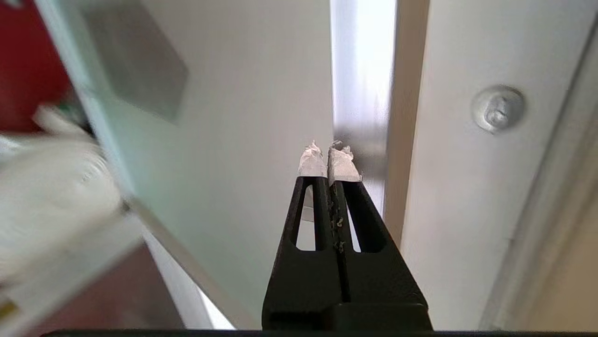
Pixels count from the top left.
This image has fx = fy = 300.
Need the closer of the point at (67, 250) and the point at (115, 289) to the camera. The point at (67, 250)
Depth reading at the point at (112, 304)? 63.3cm
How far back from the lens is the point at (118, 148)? 53.9cm
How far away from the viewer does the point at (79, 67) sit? 48.1cm
